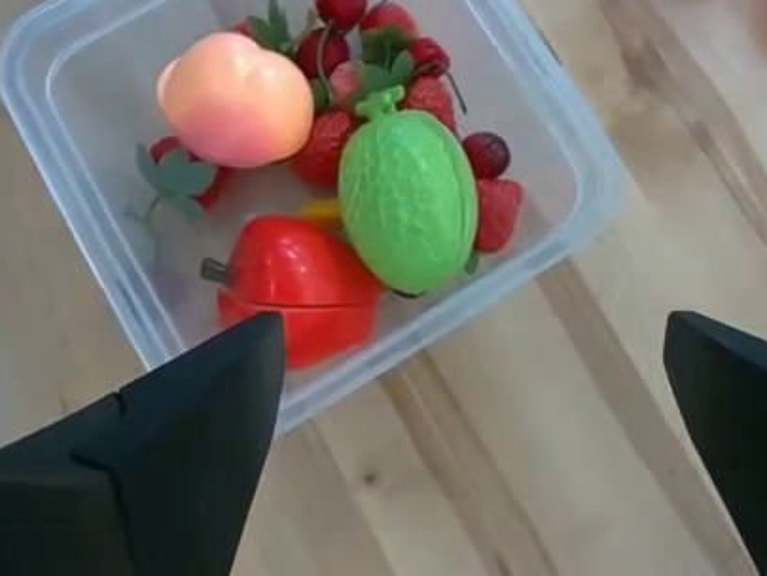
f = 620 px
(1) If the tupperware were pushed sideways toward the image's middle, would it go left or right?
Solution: right
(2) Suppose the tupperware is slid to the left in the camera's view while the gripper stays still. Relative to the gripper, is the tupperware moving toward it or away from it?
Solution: away from it
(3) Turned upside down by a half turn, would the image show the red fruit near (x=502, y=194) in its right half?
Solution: no
